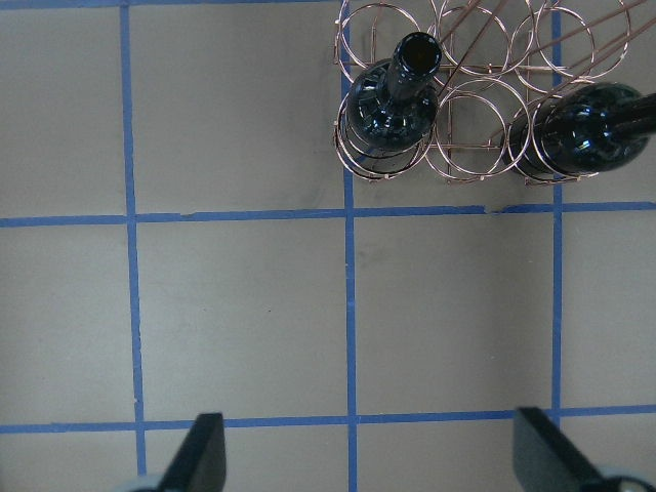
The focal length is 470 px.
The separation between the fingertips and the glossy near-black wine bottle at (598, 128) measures 312 mm.
